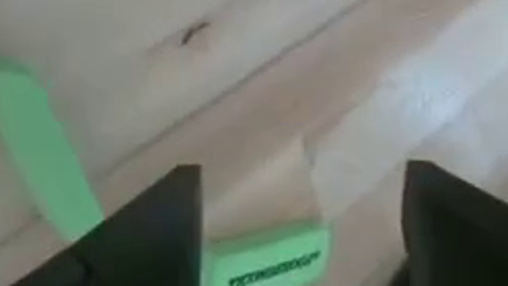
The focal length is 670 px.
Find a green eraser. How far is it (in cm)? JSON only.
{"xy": [13, 97], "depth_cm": 16.3}
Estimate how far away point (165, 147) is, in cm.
20.4
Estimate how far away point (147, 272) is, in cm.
6.8
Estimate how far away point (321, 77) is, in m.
0.242
